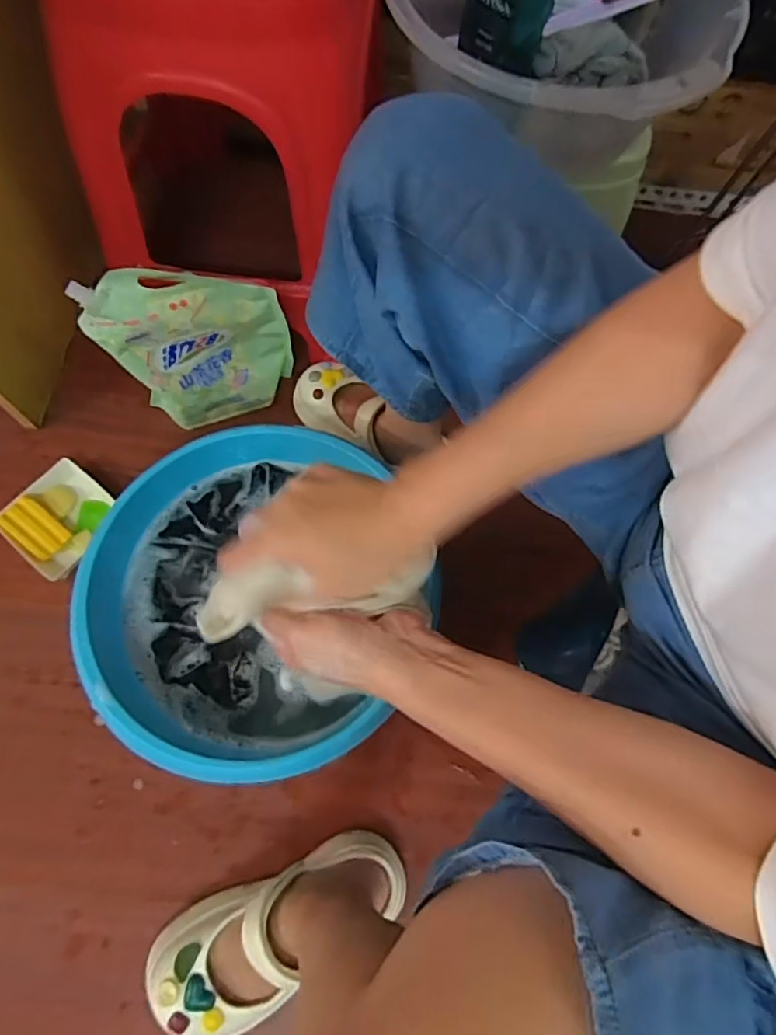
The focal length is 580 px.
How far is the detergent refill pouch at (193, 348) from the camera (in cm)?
71.1
